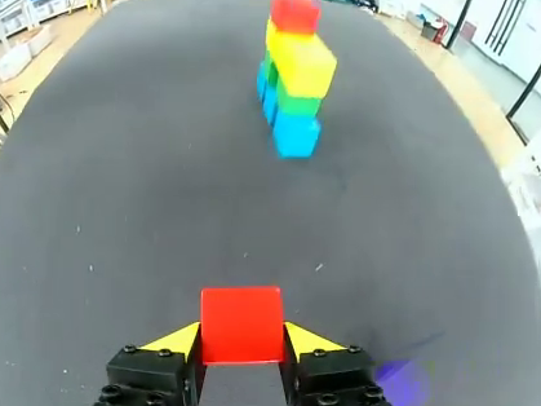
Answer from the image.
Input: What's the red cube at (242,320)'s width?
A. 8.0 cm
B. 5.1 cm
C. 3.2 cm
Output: C. 3.2 cm
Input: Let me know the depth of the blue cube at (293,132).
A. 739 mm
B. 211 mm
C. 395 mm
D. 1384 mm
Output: B. 211 mm
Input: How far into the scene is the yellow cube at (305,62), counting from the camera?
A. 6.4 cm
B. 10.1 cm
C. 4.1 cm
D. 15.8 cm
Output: D. 15.8 cm
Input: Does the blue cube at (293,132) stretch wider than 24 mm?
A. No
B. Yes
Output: B. Yes
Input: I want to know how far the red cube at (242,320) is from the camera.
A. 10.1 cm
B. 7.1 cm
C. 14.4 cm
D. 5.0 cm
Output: A. 10.1 cm
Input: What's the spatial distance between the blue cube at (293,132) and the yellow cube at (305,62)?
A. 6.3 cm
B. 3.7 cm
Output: A. 6.3 cm
